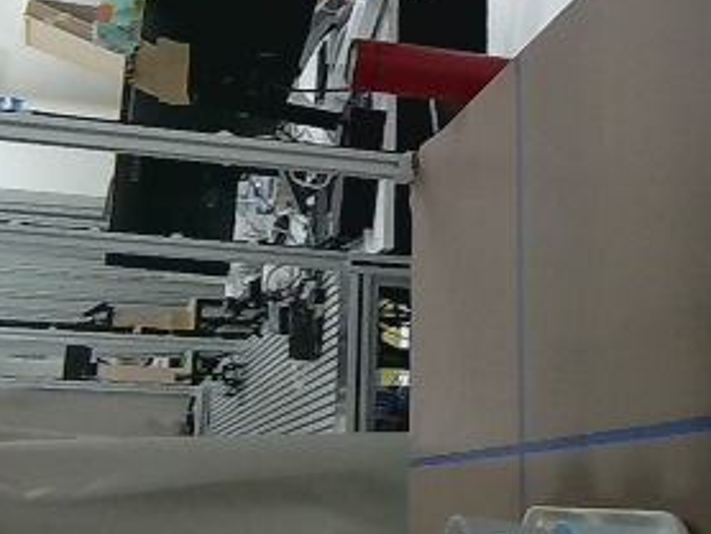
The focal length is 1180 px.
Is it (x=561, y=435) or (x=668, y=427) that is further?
(x=561, y=435)

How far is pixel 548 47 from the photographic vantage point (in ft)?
3.68

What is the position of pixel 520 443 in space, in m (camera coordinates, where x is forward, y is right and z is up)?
(1.131, 0.157, -0.167)

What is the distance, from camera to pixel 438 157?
147.9 cm

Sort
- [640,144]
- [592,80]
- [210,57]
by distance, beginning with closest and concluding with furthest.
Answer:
1. [640,144]
2. [592,80]
3. [210,57]

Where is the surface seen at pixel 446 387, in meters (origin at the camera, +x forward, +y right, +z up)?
(1.376, 0.105, -0.138)

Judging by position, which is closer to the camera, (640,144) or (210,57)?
(640,144)

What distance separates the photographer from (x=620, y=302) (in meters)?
0.93

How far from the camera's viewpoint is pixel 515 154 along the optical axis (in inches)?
47.22

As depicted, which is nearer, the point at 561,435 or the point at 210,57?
the point at 561,435

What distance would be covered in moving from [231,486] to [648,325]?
4.094ft

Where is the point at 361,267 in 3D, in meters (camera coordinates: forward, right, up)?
(2.157, 0.012, 0.001)

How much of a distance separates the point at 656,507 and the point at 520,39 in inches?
31.62

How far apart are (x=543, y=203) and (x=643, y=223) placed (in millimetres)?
218

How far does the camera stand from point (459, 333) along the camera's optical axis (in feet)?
4.41

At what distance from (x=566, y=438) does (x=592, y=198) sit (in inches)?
8.19

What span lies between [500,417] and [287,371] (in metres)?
1.41

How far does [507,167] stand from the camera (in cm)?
121.5

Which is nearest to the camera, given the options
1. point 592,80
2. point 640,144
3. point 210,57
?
point 640,144

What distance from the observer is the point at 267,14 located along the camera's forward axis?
2.29 metres

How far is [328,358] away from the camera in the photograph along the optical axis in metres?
2.24

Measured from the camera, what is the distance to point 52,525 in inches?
77.08

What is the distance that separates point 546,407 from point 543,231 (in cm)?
16.4
